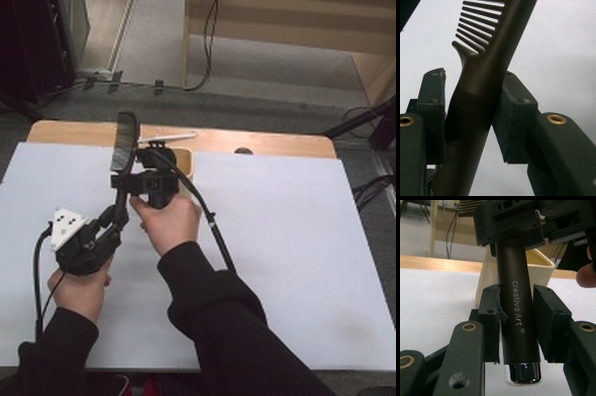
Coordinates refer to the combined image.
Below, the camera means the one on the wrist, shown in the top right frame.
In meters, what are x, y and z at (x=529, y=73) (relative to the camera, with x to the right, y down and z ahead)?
(0.035, -0.029, 0.267)

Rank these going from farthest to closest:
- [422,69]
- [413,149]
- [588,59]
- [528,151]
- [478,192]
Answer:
[422,69] > [588,59] > [478,192] > [528,151] > [413,149]

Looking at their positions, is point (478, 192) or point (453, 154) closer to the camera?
point (453, 154)

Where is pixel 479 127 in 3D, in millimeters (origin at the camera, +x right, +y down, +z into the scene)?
(-8, 12, 90)

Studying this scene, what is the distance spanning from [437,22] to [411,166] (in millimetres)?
336

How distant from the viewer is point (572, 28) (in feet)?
0.897

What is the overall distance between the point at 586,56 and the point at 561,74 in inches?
1.25

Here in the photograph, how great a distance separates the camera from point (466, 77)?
89 millimetres

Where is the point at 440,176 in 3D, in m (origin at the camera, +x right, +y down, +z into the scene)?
(-0.026, 0.035, 0.096)

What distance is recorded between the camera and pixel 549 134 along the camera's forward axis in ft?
0.226

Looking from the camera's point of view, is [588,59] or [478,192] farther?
[588,59]

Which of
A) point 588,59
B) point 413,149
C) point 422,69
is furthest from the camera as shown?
point 422,69

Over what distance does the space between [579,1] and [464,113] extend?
256mm

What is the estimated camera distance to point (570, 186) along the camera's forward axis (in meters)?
0.054

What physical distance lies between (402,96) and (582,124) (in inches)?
9.35

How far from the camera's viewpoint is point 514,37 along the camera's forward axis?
8.6cm

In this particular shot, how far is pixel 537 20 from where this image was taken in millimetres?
293

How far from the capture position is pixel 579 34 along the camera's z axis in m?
0.268

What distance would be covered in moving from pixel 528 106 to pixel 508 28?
30 mm

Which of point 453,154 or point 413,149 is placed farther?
point 453,154

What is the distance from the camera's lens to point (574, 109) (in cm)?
23.8

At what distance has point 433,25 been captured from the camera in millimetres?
347

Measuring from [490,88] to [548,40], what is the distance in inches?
8.18
